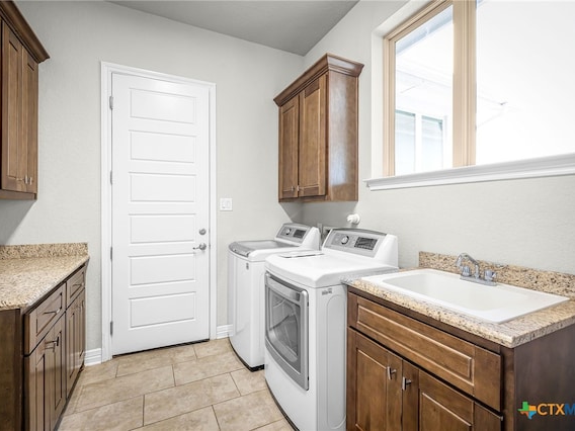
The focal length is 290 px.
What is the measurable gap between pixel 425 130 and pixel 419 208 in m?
0.89

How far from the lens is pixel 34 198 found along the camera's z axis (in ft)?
7.00

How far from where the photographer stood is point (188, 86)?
2.67 meters

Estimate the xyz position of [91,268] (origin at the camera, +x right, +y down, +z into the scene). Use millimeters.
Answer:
(-1621, 439, 2331)

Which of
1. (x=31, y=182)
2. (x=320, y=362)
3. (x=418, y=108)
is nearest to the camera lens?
(x=320, y=362)

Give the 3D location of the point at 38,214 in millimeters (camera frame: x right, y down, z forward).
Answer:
(-1922, -4, 2170)

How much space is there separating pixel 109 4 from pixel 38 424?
2971 millimetres

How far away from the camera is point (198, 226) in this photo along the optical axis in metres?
2.70

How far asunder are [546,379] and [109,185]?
112 inches

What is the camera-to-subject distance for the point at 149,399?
188 centimetres

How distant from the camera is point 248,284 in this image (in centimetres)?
223

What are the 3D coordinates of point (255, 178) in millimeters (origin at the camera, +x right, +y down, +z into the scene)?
(-335, -384, 2972)

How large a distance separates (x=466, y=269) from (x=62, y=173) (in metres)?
2.87

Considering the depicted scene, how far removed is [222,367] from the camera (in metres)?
2.27

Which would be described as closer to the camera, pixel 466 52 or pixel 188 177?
pixel 466 52

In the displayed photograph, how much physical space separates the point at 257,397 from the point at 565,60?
2504 mm

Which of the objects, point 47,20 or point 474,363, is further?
point 47,20

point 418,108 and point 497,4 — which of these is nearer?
point 497,4

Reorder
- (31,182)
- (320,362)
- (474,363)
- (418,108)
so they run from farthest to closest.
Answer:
(418,108)
(31,182)
(320,362)
(474,363)

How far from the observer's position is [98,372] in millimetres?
2185

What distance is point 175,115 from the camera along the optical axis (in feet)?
8.54

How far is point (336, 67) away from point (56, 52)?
221 cm

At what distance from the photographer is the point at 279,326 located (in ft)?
6.05
